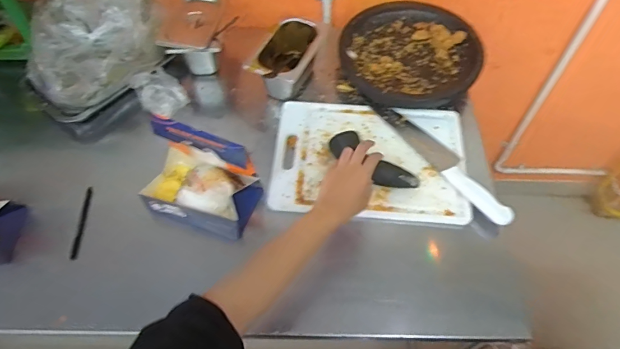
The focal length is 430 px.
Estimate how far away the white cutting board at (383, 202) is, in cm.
78.9
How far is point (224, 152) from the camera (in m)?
0.638
